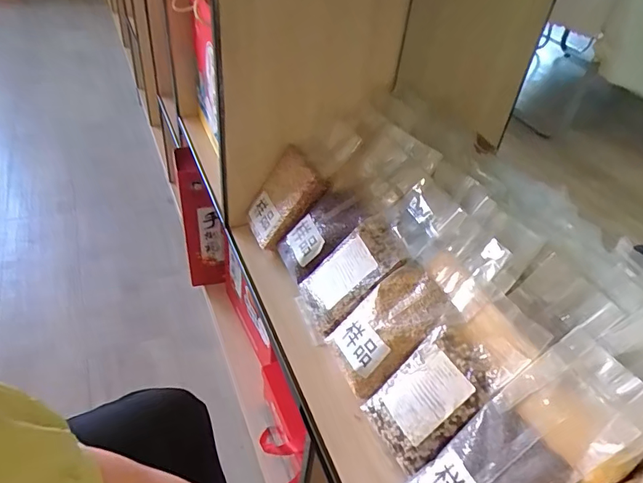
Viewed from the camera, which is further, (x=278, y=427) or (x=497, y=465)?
(x=278, y=427)

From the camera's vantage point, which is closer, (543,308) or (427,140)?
(543,308)

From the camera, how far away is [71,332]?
1.34m

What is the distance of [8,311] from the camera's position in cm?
129.7

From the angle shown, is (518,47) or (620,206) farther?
(620,206)

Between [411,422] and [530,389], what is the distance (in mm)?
125

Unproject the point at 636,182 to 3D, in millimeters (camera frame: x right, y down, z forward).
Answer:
(1289, -243, 1889)

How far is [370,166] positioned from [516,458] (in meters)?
0.42

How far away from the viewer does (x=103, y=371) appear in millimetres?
1258

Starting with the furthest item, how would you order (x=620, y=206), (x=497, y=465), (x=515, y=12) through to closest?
(x=620, y=206)
(x=515, y=12)
(x=497, y=465)

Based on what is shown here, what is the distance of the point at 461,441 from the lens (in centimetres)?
44.7

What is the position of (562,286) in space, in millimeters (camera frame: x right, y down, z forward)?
(254, 47, 487)

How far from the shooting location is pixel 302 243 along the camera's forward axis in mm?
682

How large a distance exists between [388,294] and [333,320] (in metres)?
0.09

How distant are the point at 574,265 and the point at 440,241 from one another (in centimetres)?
14.8

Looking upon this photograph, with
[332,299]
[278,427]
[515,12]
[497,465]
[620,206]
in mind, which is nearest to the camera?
[497,465]

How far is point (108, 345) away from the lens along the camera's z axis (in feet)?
4.33

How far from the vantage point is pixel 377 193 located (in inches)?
26.33

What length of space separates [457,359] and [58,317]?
125.4cm

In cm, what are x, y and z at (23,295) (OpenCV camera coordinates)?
(-85.2, 15.4, 131.8)

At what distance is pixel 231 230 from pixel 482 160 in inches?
16.71

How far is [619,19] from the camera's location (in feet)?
6.24

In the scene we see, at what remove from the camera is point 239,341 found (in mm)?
1260
